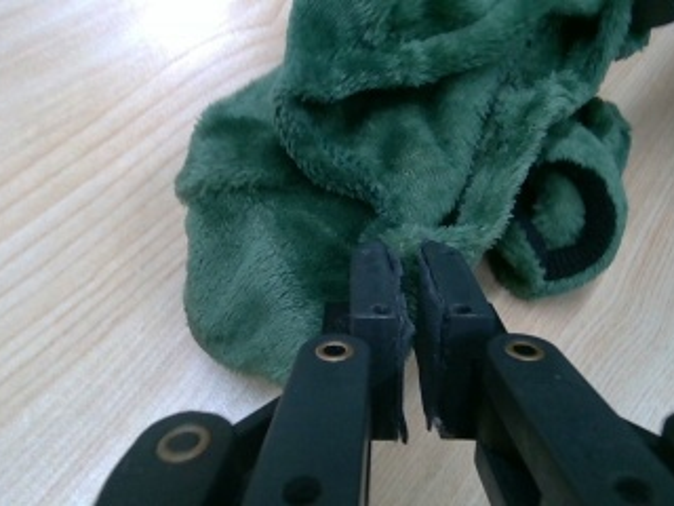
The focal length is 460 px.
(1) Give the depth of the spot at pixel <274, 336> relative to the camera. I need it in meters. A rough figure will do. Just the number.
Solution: 0.10
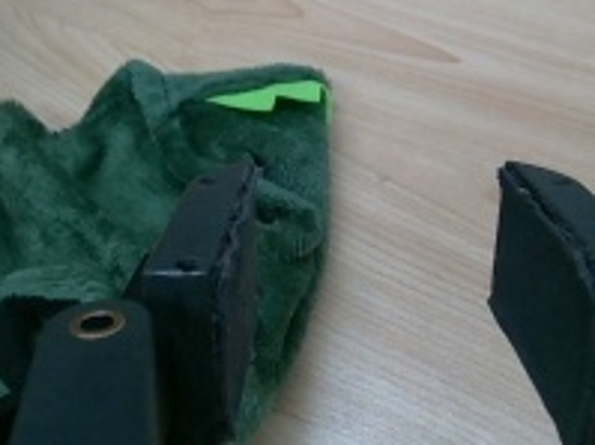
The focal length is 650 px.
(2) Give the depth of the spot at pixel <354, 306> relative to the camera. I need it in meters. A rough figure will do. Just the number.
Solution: 0.20
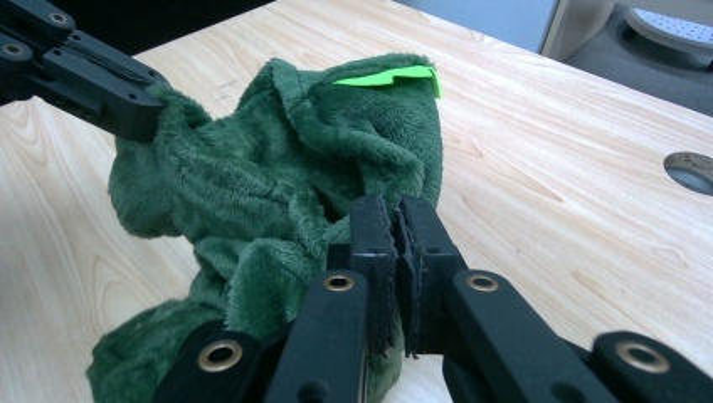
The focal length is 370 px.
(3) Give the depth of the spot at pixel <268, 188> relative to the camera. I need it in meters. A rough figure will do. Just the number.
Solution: 0.13
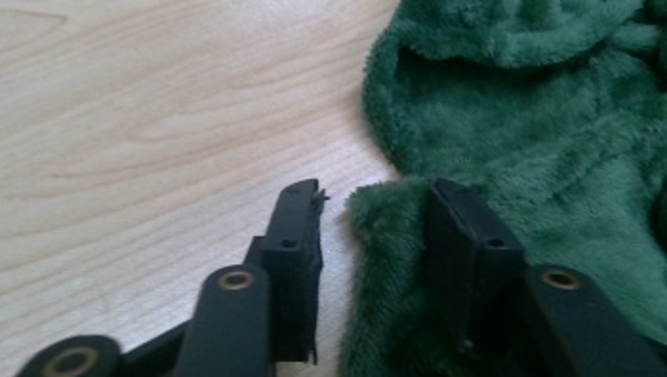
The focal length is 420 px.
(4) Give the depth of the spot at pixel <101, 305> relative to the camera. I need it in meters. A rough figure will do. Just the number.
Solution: 0.10
